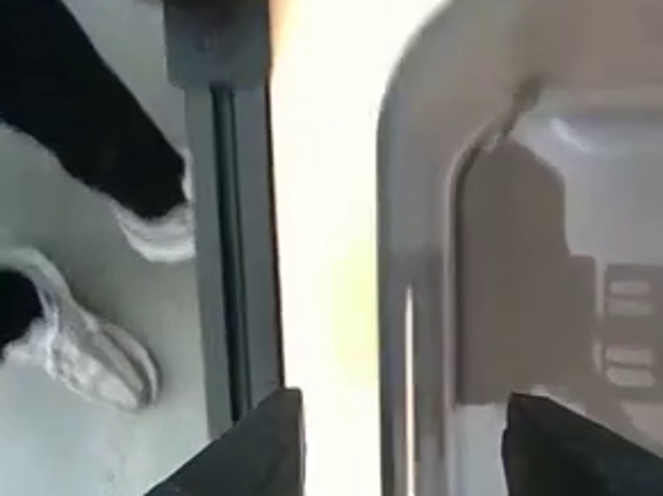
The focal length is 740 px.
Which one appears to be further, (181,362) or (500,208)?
(181,362)

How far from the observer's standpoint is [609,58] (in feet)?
0.528

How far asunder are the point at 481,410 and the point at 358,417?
3.1cm

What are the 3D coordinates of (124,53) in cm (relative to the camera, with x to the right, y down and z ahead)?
(-27.6, -25.8, 100.1)

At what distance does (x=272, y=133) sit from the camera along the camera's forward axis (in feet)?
0.606

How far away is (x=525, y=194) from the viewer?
16.6 centimetres

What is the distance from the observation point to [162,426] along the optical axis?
3.400 ft

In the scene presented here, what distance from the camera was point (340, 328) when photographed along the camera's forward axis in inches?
7.16

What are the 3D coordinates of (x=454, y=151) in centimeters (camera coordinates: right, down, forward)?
(2.7, -2.1, 16.5)

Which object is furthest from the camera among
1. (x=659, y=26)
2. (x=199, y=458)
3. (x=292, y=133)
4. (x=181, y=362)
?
(x=181, y=362)

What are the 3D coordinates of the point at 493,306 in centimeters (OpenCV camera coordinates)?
(3.7, 1.3, 16.8)

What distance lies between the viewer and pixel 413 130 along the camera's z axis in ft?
0.540

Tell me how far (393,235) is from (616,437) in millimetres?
87

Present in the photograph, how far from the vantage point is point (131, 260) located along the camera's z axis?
3.370ft

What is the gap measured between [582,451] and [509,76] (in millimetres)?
102

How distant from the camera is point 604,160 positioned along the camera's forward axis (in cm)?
16.3

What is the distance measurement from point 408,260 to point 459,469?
0.173 ft

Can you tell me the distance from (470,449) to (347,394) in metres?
0.033

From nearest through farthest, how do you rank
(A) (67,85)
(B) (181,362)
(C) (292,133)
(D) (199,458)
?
(D) (199,458) < (C) (292,133) < (A) (67,85) < (B) (181,362)

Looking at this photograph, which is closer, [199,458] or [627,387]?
[199,458]

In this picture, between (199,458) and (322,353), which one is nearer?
(199,458)

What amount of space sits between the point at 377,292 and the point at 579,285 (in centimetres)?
4.6

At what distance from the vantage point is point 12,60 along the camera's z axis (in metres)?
0.638
